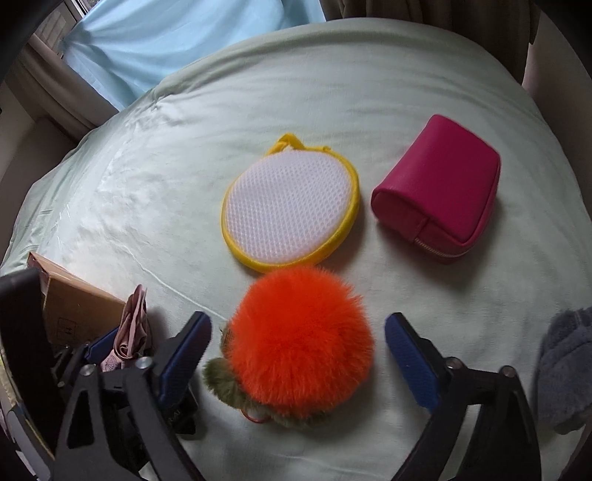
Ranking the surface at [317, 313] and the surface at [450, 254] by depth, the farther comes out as the surface at [450, 254].
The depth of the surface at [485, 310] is 10.0 centimetres.
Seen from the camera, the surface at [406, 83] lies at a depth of 19.1 centimetres.
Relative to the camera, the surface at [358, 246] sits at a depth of 14.3 centimetres.
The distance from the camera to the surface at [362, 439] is 9.6 centimetres.
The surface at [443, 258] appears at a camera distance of 11.7 centimetres.
